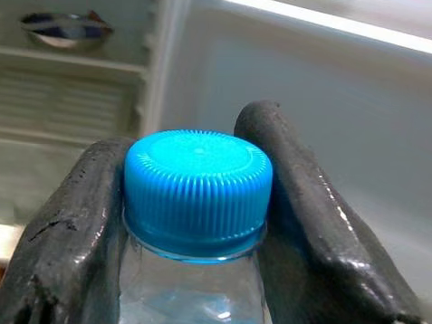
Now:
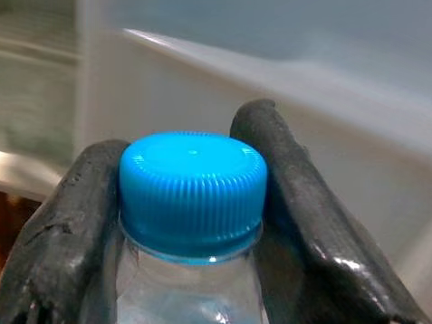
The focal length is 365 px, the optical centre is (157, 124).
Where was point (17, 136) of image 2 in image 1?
[22, 210]
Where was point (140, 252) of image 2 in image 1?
moved
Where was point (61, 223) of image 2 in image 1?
on the gripper
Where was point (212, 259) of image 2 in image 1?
moved
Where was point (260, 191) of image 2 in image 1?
on the gripper
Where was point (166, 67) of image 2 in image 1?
hidden
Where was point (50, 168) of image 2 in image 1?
hidden
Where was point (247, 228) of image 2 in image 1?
on the gripper
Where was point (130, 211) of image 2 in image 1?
on the gripper
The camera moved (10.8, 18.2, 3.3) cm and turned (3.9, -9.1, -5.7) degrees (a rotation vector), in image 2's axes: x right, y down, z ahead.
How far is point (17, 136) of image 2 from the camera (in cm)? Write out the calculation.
Match in image 1: (22, 210)
Lens distortion: small
Corrected for the turn = (22, 210) rotated by (-3.9, 9.1, 5.7) degrees = (74, 221)
Disparity in y = 221 - 136 = 85 px
Pixels from centre = 221 - 124 = 97 px
Depth = (focal length * move down - pixels from centre * move ahead) / disparity = (365 * 18.2 - 97 * 3.3) / 85 = (6643 - 320.1) / 85 = 6322.9 / 85 = 74.4 cm
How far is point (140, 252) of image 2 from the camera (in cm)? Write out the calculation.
Match in image 1: it moved, so can't triangulate
Depth by eye ≈ 7.2 cm
